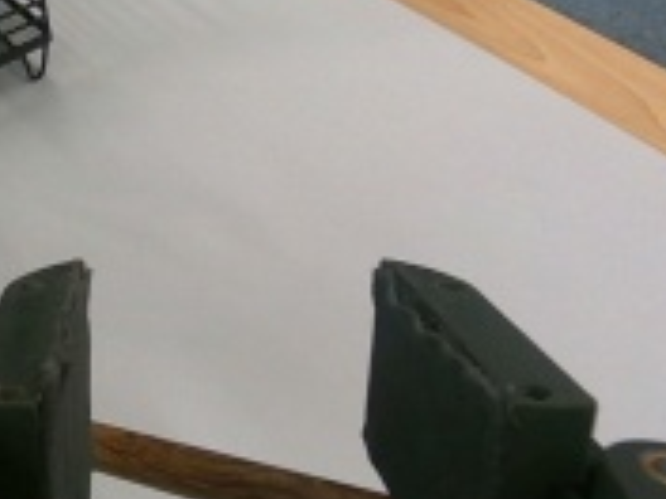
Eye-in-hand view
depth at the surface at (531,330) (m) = 0.331
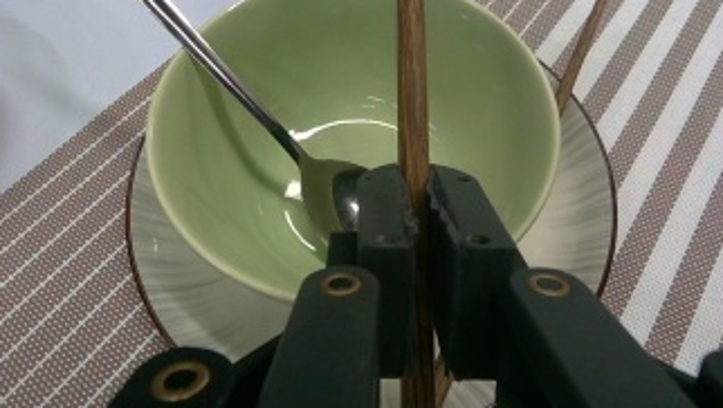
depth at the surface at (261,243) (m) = 0.183
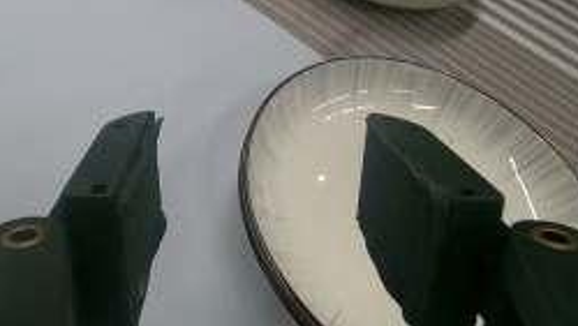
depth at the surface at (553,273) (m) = 0.069
